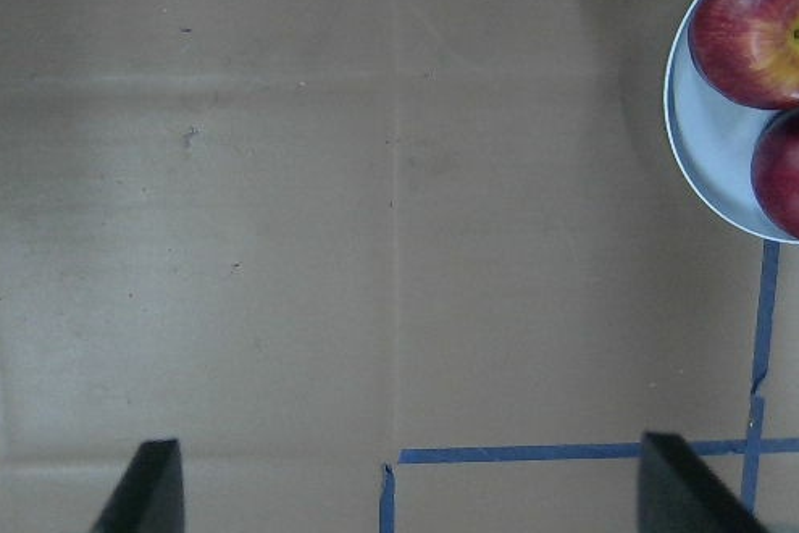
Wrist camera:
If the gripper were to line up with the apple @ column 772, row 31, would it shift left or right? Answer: right
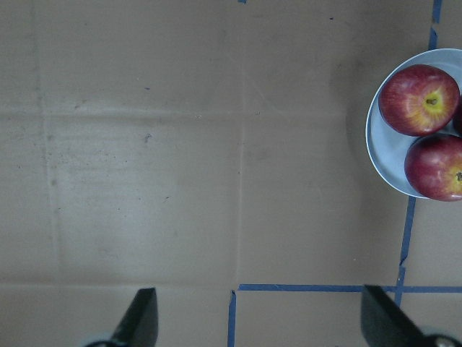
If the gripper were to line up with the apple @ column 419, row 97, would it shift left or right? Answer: right
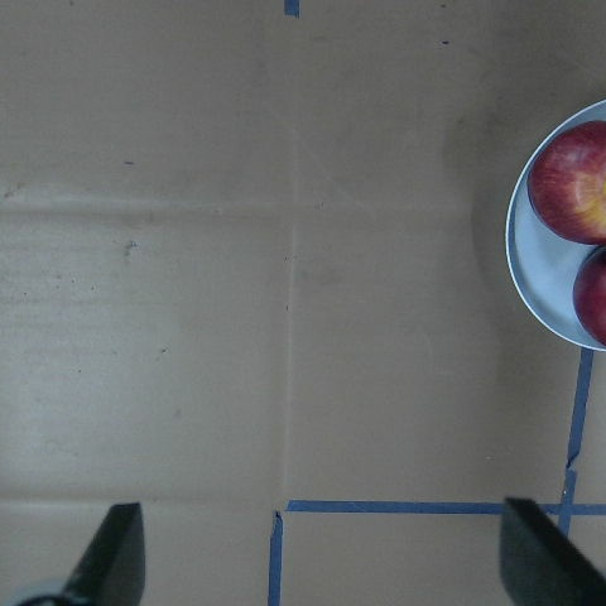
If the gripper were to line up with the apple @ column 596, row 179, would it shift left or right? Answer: right
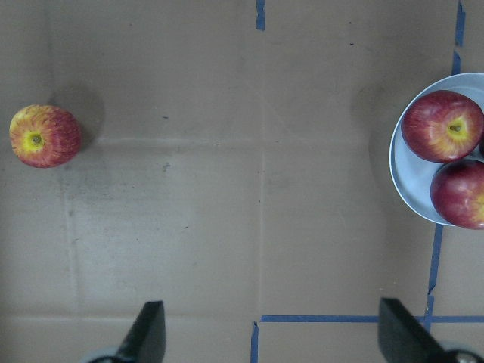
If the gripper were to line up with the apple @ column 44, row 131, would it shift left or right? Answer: left
